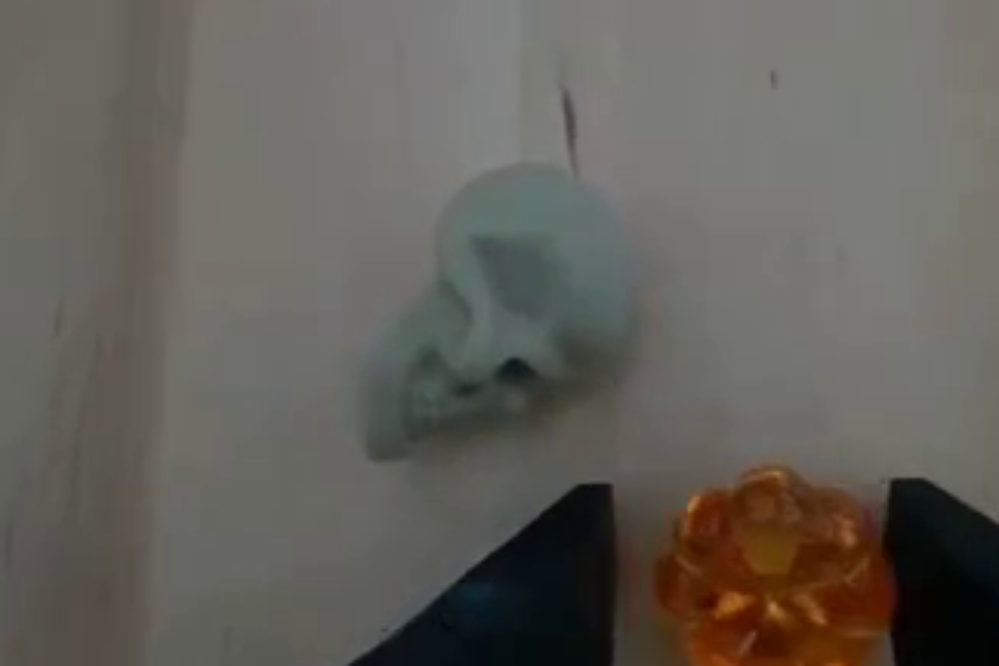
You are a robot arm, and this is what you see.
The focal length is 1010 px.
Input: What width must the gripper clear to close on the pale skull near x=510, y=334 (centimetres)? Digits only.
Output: 2.7
